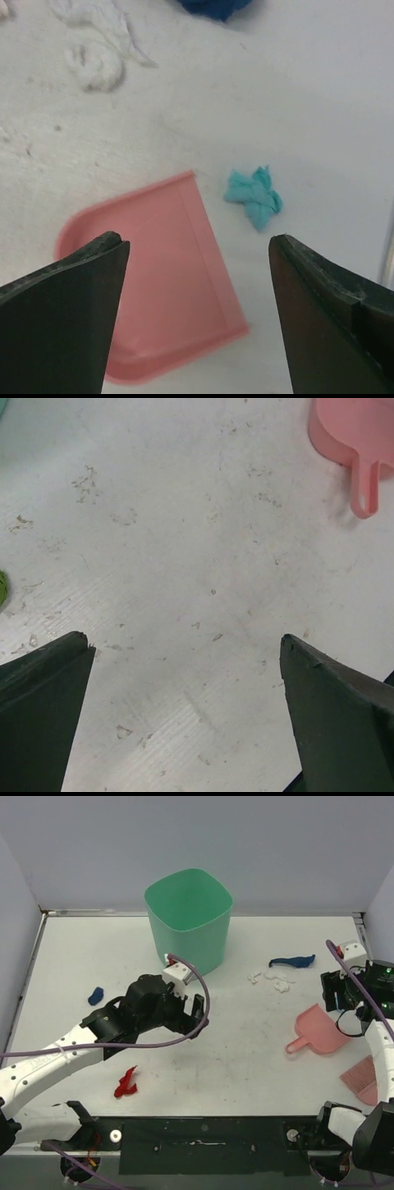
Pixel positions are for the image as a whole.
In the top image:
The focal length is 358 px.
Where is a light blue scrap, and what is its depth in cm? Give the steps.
Position in the image: (254, 197)
Opposite edges: (234, 171), (277, 213)
Size in pixels = sqrt((277 - 234)^2 + (213 - 171)^2) = 60 px
Real size: about 5.2 cm
Depth = focal length * real size / size in pixels = 358 * 5.2 / 60 = 31.0 cm
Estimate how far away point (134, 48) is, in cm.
30.0
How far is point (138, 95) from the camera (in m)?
0.304
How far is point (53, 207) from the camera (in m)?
0.288
